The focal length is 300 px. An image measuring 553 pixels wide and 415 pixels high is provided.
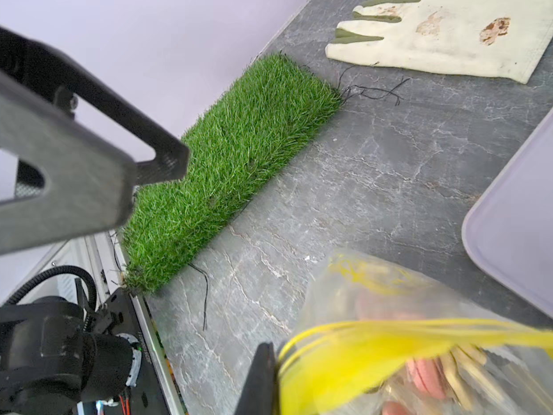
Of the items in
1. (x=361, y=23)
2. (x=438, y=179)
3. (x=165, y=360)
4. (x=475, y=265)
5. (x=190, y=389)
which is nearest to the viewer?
(x=475, y=265)

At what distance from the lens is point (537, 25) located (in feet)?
1.007

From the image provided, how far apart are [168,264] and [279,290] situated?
14.4 centimetres

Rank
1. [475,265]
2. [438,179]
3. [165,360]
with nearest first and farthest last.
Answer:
[475,265] < [438,179] < [165,360]

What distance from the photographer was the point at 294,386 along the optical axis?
0.248ft

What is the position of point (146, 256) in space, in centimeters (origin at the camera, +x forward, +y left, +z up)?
(35.8, 15.7, -5.4)

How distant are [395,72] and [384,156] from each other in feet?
0.388

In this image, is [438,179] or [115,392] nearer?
[438,179]

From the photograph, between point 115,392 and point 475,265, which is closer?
point 475,265

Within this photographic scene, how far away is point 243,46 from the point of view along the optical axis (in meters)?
0.540

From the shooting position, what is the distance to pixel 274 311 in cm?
32.0

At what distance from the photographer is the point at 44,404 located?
0.880ft

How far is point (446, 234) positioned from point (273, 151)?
0.205 meters

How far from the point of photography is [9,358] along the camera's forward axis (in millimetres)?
256

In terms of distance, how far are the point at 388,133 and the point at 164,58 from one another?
0.376m

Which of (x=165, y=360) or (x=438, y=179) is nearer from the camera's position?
(x=438, y=179)

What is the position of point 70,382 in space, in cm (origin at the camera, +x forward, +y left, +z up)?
(27.6, 18.9, -14.8)

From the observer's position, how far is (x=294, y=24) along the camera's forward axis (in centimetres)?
51.4

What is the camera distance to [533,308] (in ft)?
0.752

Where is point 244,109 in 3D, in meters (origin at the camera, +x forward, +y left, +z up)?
(0.413, 0.046, 0.130)

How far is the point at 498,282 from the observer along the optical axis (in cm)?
24.5

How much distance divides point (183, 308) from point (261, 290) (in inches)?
4.37

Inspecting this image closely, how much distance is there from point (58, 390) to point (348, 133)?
0.386m
